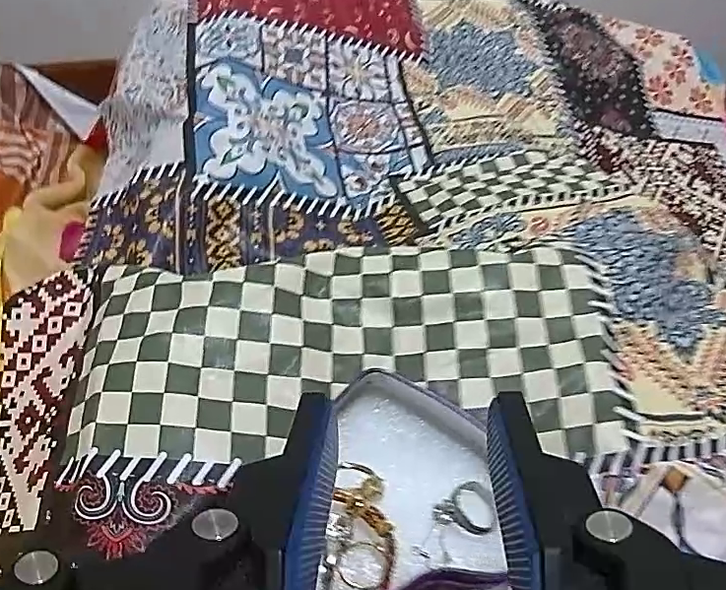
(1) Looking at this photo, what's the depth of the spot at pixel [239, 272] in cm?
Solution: 28.4 cm
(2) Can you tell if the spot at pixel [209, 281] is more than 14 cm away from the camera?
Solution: yes
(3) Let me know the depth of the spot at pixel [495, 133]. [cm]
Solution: 52.8 cm
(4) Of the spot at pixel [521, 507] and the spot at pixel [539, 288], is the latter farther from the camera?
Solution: yes
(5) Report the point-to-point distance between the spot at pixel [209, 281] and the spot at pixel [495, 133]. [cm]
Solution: 34.5 cm
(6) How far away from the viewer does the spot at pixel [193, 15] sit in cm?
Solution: 51.0 cm
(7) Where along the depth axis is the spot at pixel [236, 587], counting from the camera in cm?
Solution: 7.3 cm
